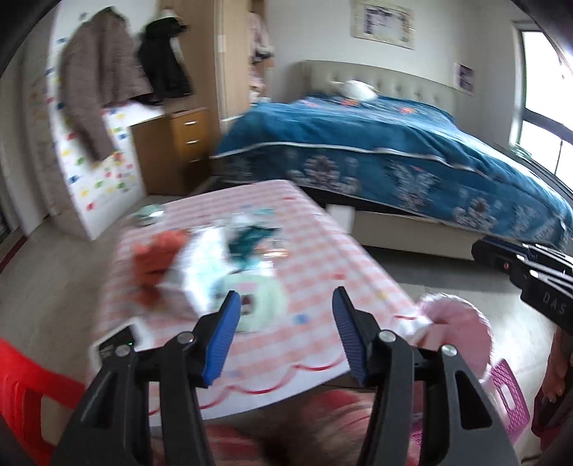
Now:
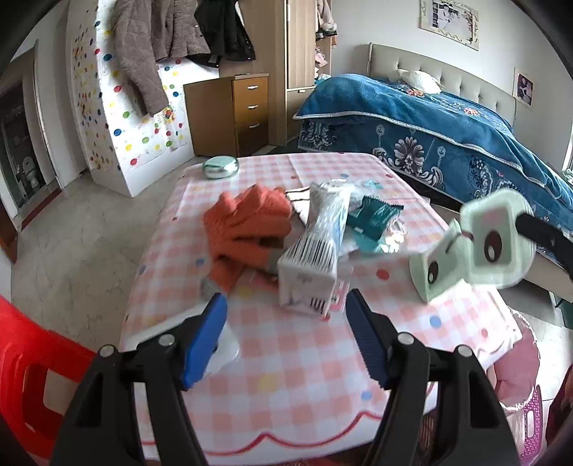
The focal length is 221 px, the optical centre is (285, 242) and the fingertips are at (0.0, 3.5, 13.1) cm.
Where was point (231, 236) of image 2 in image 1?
[148, 271]
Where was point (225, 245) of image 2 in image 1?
[144, 277]
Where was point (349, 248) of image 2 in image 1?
[232, 268]
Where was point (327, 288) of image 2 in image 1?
[188, 299]
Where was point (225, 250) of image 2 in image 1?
[144, 281]
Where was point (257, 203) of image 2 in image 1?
[159, 247]
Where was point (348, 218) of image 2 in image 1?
[230, 246]
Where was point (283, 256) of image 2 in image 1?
[161, 283]
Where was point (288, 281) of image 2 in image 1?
[168, 297]
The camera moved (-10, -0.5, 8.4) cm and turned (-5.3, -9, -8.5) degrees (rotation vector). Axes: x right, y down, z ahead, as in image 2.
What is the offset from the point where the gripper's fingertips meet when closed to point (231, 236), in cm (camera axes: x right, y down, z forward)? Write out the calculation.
Same point in image 1: (148, 271)
Lens distortion: too large to triangulate
Depth ~ 21.0 cm
Right of the camera ~ -5.3 cm
Down from the camera ~ -0.6 cm
From the fingertips = (right, down, depth) - fingertips = (-5.3, -0.6, 21.0) - (0.0, 3.5, 13.1) = (-5.3, -4.1, 7.9) cm
Between the fingers? no
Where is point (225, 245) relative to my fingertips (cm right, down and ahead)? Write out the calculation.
Same point in image 1: (144, 277)
Lens distortion: too large to triangulate
Depth ~ 20.5 cm
Right of the camera ~ -5.8 cm
Down from the camera ~ 0.3 cm
From the fingertips = (right, down, depth) - fingertips = (-5.8, 0.3, 20.5) - (0.0, 3.5, 13.1) = (-5.8, -3.2, 7.4) cm
Between the fingers? no
